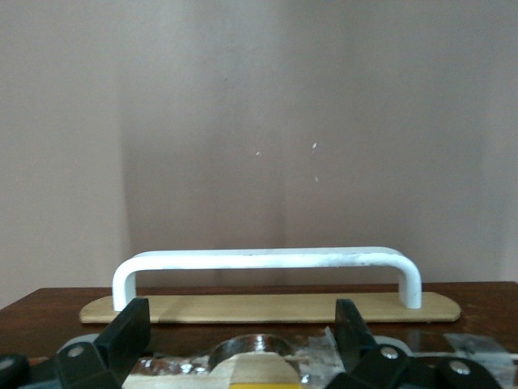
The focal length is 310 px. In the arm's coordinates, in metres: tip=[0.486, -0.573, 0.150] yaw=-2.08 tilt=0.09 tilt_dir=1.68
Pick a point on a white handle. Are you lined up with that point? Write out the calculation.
White handle: at (267, 259)
Where the gripper would land: (262, 236)
Error right in the picture ≈ 0.011 m
Error up in the picture ≈ 0.014 m, ignoring height (the point only appears below the landing spot because of the viewpoint)
Picture right, in the arm's axes = (cos(yaw), sin(yaw)) = (cos(-2.08), sin(-2.08)) = (-0.487, -0.873)
Picture up, in the arm's axes = (-sin(yaw), cos(yaw)) = (0.873, -0.487)
Move = error right × picture right + error up × picture up = 0.011 × (-0.487, -0.873) + 0.014 × (0.873, -0.487) = (0.007, -0.016) m
Target = tip + move = (0.486, -0.573) + (0.007, -0.016) = (0.493, -0.589) m
Length of the move = √(0.007² + (-0.016)²) = 0.017 m
Lined up (within 0.02 m)? 0.017 < 0.02, so yes
